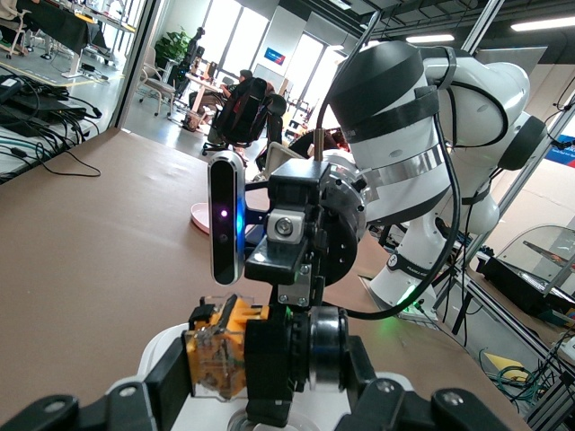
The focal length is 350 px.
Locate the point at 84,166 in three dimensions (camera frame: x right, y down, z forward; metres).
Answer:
(-0.566, -0.146, 0.953)

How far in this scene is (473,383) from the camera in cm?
82.3

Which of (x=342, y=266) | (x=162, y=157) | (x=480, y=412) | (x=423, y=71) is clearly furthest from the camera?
(x=162, y=157)

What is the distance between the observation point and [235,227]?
22.1 cm

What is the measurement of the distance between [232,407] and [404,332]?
73.7cm

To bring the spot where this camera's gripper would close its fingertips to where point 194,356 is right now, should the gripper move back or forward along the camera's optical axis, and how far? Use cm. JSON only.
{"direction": "back", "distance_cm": 2.4}

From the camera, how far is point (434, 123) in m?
0.342

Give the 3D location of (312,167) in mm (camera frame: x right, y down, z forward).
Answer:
(14, -34, 229)

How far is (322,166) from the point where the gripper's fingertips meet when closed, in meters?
0.124

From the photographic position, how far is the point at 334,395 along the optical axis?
341 mm

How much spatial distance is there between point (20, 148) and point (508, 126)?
3.478ft

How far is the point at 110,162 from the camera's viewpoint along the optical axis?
41.72 inches

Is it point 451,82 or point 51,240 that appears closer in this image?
point 451,82

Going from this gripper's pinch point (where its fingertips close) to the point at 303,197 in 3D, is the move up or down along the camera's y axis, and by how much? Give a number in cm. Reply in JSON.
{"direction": "up", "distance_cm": 7.5}

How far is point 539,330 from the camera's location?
1.538 metres

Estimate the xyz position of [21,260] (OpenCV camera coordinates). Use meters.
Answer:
(-0.426, 0.065, 0.546)

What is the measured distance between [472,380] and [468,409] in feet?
2.969

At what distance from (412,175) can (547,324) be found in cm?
182.7

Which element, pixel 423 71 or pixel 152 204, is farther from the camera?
pixel 152 204

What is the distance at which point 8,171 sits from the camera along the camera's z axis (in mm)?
763

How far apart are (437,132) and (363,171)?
81 millimetres

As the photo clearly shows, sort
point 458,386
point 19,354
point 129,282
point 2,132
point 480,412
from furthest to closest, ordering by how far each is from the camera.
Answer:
point 2,132 > point 458,386 > point 129,282 > point 19,354 > point 480,412

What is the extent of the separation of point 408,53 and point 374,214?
15.9 centimetres

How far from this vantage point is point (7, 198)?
0.670 m

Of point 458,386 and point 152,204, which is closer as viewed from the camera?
point 458,386

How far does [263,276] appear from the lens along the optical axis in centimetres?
17.6

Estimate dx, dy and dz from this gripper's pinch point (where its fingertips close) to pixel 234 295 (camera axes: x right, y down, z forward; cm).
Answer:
(-1.6, -2.6, 0.1)
